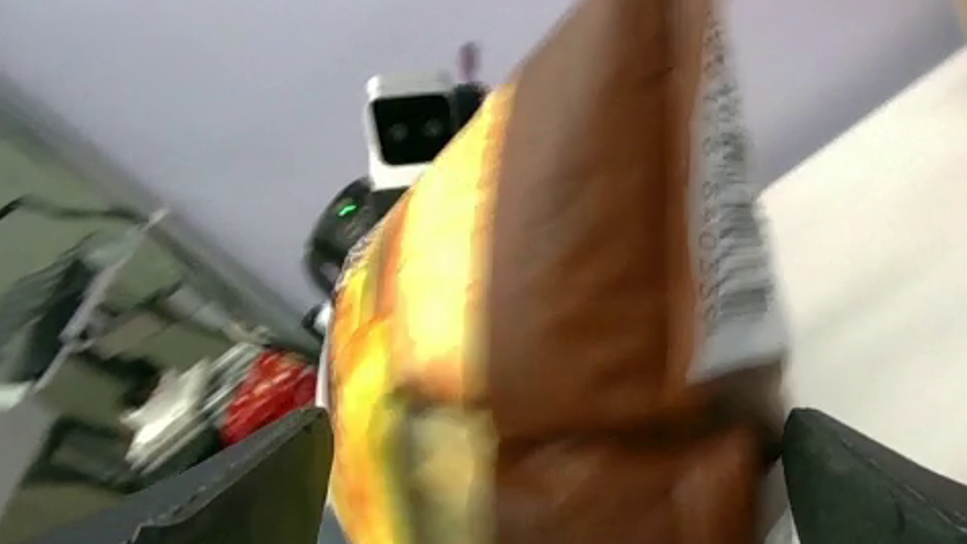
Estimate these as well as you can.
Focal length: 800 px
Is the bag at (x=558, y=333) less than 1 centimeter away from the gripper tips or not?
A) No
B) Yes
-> A) No
